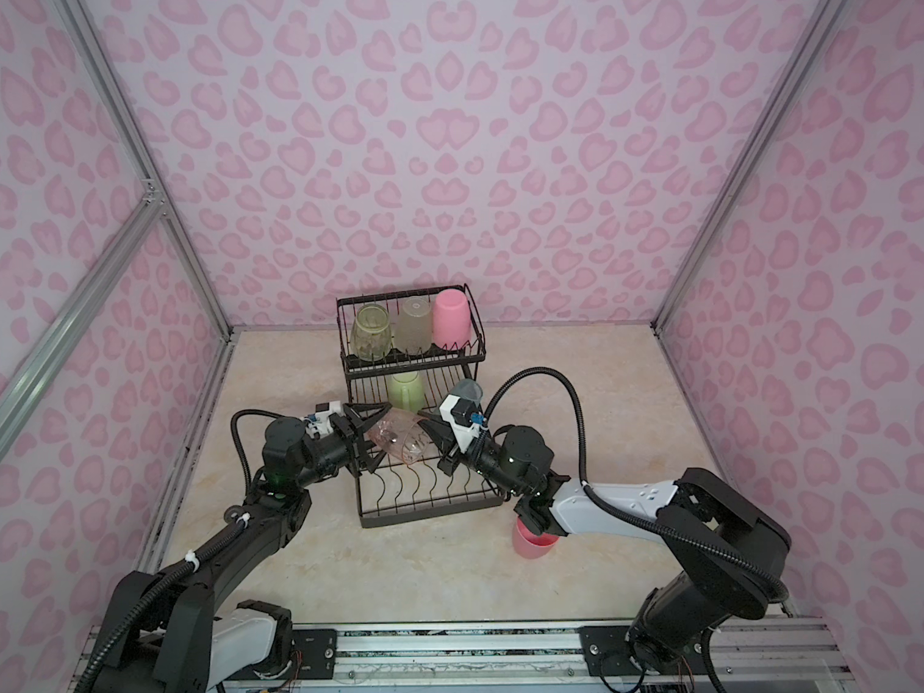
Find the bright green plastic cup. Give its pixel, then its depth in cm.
(372, 338), 84.7 cm
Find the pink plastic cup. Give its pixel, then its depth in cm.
(451, 321), 87.8 cm
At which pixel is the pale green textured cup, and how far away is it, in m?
(412, 325), 0.872 m
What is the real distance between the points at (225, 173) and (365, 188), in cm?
28.7
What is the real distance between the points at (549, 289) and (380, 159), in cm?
53.5
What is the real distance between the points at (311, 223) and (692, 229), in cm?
87.2
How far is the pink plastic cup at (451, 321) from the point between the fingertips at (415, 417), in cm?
21.3
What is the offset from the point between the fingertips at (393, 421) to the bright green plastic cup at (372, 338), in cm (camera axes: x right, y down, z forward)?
-4.2, -14.6, 5.4
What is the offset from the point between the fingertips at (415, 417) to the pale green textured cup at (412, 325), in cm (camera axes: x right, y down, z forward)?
-0.7, -16.5, 9.8
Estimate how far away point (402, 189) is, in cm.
97.7
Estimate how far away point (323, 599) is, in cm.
80.7
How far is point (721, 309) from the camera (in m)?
1.037
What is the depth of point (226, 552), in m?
0.510
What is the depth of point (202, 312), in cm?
116.8
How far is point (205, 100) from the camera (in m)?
0.838
